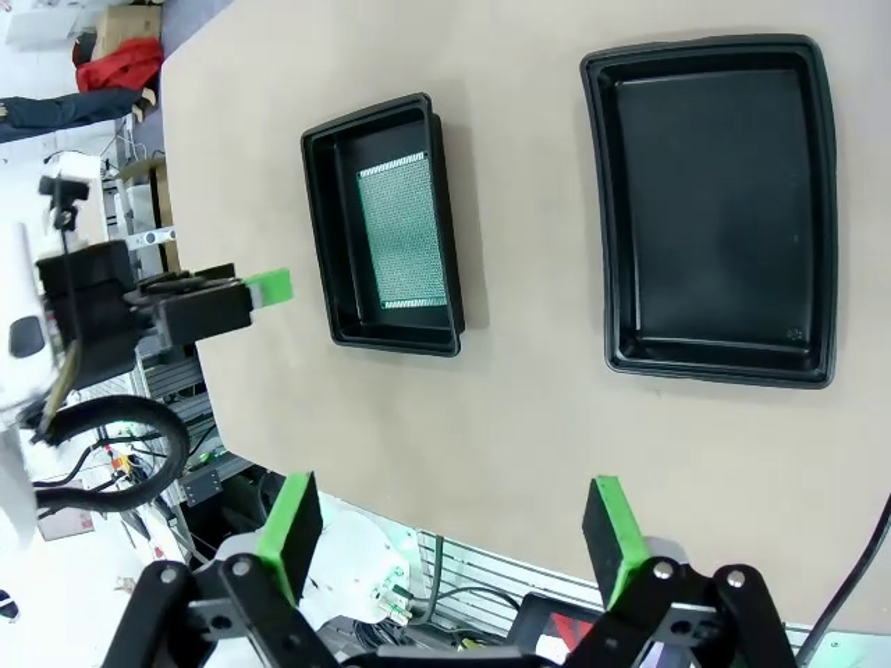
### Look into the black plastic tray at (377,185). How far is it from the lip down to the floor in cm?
3.1 cm

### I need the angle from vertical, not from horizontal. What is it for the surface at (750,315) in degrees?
89°

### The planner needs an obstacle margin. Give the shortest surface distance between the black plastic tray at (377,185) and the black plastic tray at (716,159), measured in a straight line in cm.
10.7 cm

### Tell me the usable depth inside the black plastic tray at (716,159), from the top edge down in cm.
3.0 cm

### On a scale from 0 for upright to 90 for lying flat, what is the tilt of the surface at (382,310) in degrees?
89°

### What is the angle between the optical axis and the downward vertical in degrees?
39°

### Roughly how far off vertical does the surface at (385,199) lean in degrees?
89°

